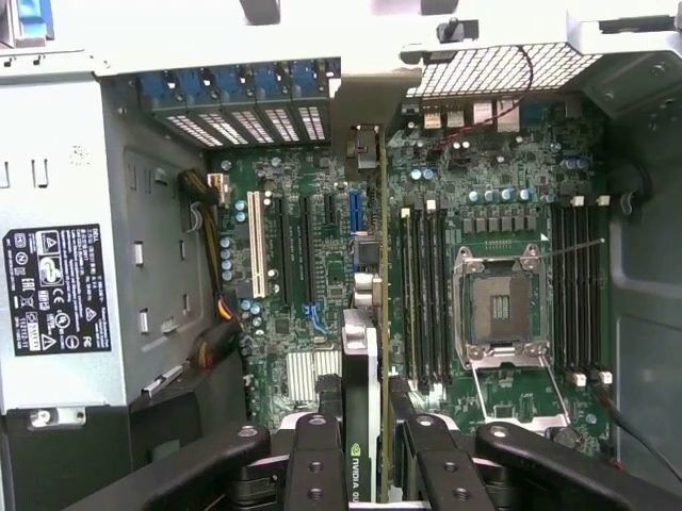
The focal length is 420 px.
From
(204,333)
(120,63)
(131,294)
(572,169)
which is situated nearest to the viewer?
(120,63)

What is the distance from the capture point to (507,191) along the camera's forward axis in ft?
1.105

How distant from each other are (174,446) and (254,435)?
16.5cm

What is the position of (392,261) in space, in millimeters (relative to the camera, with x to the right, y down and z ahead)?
(44, 0, 348)

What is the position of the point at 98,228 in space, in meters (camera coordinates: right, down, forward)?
(-0.120, -0.016, 0.207)

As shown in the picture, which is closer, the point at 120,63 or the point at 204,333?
the point at 120,63

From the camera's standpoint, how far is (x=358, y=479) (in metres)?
0.131

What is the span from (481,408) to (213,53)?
0.325 meters

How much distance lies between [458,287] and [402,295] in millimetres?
47

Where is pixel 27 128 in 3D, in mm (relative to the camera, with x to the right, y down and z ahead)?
(-155, -66, 206)

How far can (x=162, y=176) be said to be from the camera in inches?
10.57

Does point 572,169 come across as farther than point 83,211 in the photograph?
Yes

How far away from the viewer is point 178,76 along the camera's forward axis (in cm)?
22.3

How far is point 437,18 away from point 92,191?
186mm

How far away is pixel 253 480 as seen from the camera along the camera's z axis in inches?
3.68

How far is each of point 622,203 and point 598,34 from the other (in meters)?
0.165

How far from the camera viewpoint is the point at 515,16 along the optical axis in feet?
0.632

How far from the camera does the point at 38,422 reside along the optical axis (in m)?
0.214

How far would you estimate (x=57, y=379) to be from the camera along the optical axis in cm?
21.1

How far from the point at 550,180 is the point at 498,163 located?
0.046m

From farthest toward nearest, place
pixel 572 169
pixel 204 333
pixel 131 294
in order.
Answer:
pixel 572 169 > pixel 204 333 > pixel 131 294

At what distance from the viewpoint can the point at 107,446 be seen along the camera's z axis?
0.212m

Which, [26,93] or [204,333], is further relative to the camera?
[204,333]
